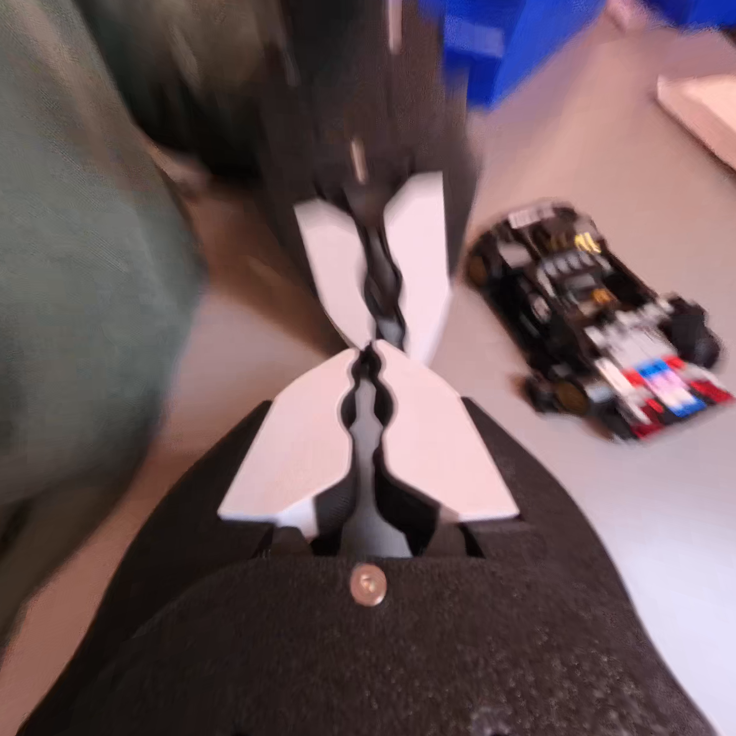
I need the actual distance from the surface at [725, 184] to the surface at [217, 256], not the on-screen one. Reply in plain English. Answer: Estimated: 41.1 cm.
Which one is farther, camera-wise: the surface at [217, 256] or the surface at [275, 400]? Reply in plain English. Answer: The surface at [217, 256], by depth.
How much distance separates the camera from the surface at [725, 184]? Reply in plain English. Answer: Estimated at 24.8 cm.
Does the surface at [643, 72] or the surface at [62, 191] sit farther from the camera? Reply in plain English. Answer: The surface at [643, 72] sits farther back.
